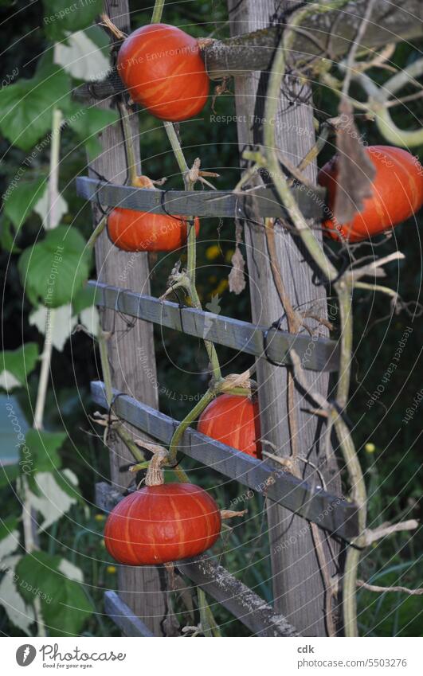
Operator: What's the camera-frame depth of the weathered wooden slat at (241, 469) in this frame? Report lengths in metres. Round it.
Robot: 1.87 metres.
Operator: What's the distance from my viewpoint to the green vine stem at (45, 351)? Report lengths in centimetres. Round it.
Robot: 172 centimetres.
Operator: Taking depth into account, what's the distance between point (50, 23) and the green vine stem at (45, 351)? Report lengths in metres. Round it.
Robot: 0.45 metres.
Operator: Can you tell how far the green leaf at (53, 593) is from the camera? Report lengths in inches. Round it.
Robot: 68 inches.
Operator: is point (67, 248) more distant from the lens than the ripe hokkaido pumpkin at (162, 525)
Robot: No.
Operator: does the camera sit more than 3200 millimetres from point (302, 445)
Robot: No.
